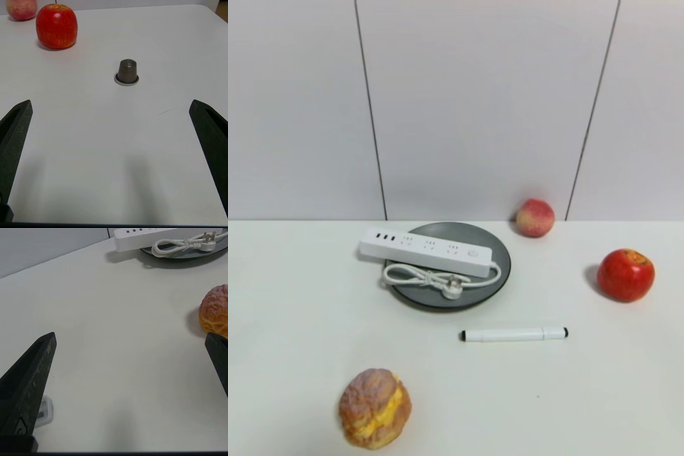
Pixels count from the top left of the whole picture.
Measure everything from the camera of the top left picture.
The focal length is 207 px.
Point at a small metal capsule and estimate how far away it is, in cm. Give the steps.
Pixel: (127, 72)
Edge pixels: (124, 84), (133, 60)
Size in the image = √((133 - 124)² + (84 - 60)²) = 26 px
Real size ≈ 3.6 cm
Depth = focal length · real size / size in the image = 207 · 3.6 / 26 = 28.7 cm
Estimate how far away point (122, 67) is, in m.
0.284
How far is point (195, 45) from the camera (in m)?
0.379
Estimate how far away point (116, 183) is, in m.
0.182
